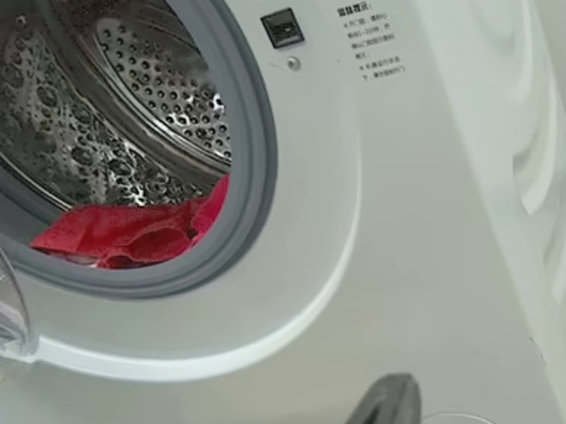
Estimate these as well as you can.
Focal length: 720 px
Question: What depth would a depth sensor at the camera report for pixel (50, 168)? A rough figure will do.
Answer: Seen from the camera, pixel (50, 168) lies at a depth of 26 inches.

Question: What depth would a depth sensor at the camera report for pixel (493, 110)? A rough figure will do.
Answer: Seen from the camera, pixel (493, 110) lies at a depth of 20 inches.

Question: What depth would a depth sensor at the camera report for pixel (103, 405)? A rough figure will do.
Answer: Seen from the camera, pixel (103, 405) lies at a depth of 26 inches.

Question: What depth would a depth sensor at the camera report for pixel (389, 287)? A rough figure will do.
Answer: Seen from the camera, pixel (389, 287) lies at a depth of 20 inches.

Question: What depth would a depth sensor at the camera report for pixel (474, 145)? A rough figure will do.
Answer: Seen from the camera, pixel (474, 145) lies at a depth of 18 inches.

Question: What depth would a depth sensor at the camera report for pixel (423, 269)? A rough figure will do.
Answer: Seen from the camera, pixel (423, 269) lies at a depth of 20 inches.

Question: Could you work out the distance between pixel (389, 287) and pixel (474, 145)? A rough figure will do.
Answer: The segment joining pixel (389, 287) and pixel (474, 145) has a length of 5 inches.

